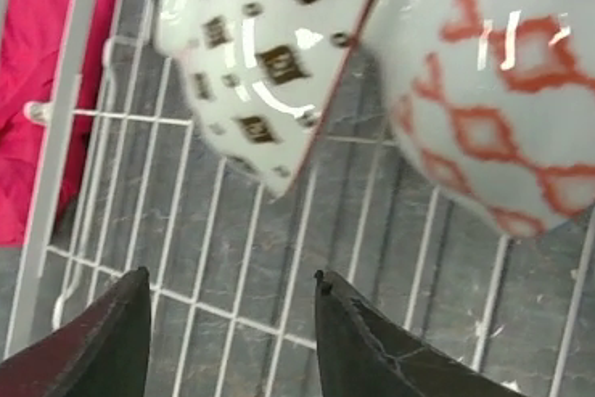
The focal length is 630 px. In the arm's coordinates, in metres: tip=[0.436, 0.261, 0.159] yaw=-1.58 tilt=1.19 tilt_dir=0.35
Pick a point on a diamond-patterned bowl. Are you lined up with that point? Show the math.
Diamond-patterned bowl: pixel (280, 12)
Going straight down, the gripper lands at: (461, 305)
Error right in the picture ≈ 0.008 m (as if seen from straight overhead; perspective puts the point's pixel left of the landing spot)
Error up in the picture ≈ 0.072 m
Picture right, in the arm's axes = (cos(yaw), sin(yaw)) = (cos(-1.58), sin(-1.58)) = (-0.009, -1.000)
Picture up, in the arm's axes = (-sin(yaw), cos(yaw)) = (1.000, -0.009)
Move = error right × picture right + error up × picture up = 0.008 × (-0.009, -1.000) + 0.072 × (1.000, -0.009) = (0.072, -0.009) m
Target = tip + move = (0.436, 0.261) + (0.072, -0.009) = (0.508, 0.252) m
Distance to move = √(0.072² + (-0.009)²) = 0.073 m
Lined up (within 0.02 m)? 0.073 ≥ 0.02, so no
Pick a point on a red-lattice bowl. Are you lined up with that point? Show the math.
Red-lattice bowl: pixel (562, 44)
Going straight down, the gripper lands at: (461, 305)
Error right in the picture ≈ 0.074 m
Error up in the picture ≈ 0.045 m
Picture right, in the arm's axes = (cos(yaw), sin(yaw)) = (cos(-1.58), sin(-1.58)) = (-0.009, -1.000)
Picture up, in the arm's axes = (-sin(yaw), cos(yaw)) = (1.000, -0.009)
Move = error right × picture right + error up × picture up = 0.074 × (-0.009, -1.000) + 0.045 × (1.000, -0.009) = (0.044, -0.074) m
Target = tip + move = (0.436, 0.261) + (0.044, -0.074) = (0.480, 0.187) m
Distance to move = √(0.044² + (-0.074)²) = 0.086 m
Lined up (within 0.02 m)? 0.086 ≥ 0.02, so no
